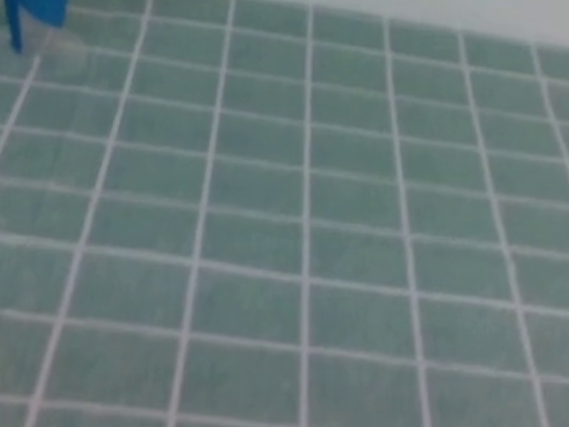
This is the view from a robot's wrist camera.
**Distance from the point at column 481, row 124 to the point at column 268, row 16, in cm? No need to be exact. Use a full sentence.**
The point at column 268, row 16 and the point at column 481, row 124 are 15 centimeters apart.

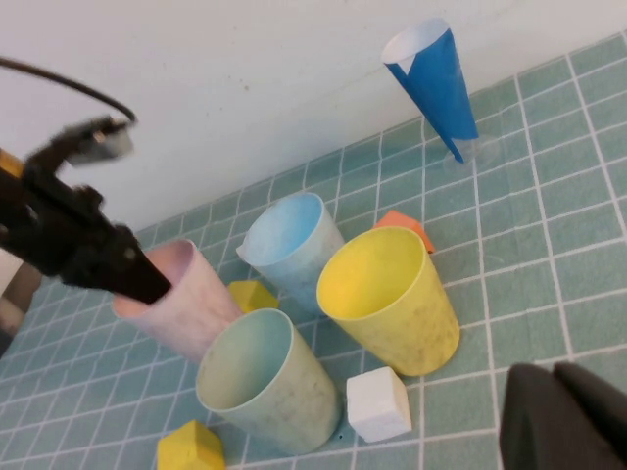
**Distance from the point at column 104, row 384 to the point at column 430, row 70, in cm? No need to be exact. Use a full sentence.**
The point at column 430, row 70 and the point at column 104, row 384 are 44 centimeters apart.

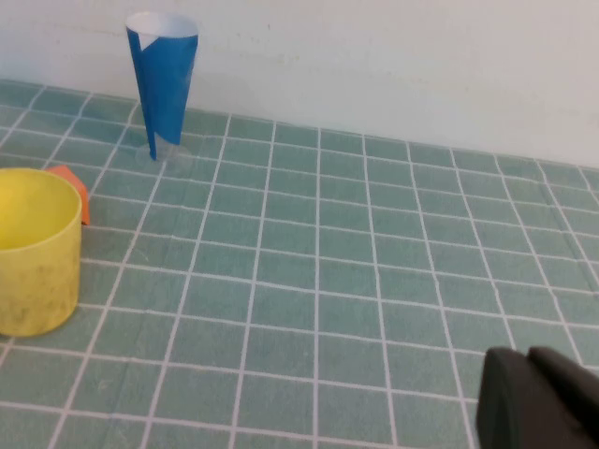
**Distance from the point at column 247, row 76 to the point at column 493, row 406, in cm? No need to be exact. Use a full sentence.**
The point at column 493, row 406 and the point at column 247, row 76 are 54 centimeters apart.

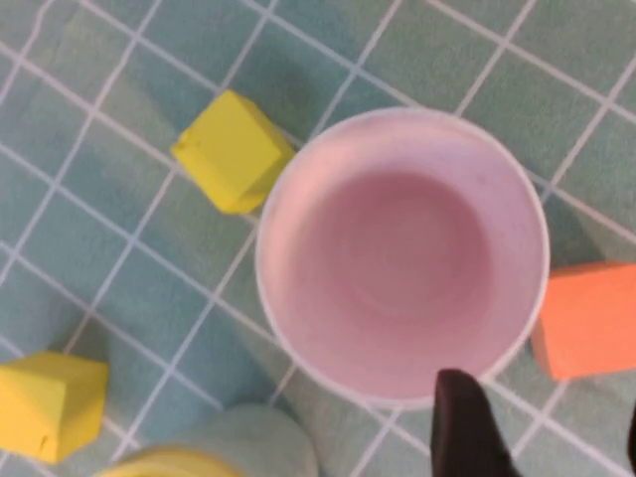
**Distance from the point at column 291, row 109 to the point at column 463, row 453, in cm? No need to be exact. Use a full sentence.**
The point at column 463, row 453 and the point at column 291, row 109 are 23 centimeters apart.

